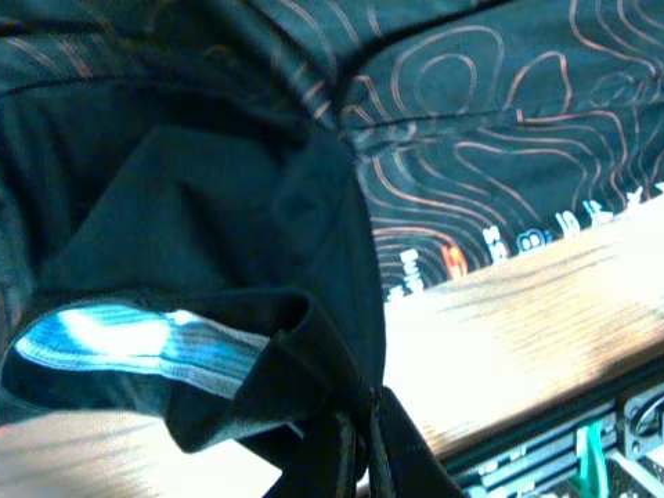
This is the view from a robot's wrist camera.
Where along the depth axis is point 112,281, counting from the camera? (Unit: cm)
23.4 cm
Give the depth of point 224,253 relative to the camera. (Unit: cm)
24.5 cm
How far away does point 371,305 sit from the point where this was shot? (Unit: cm)
27.3 cm
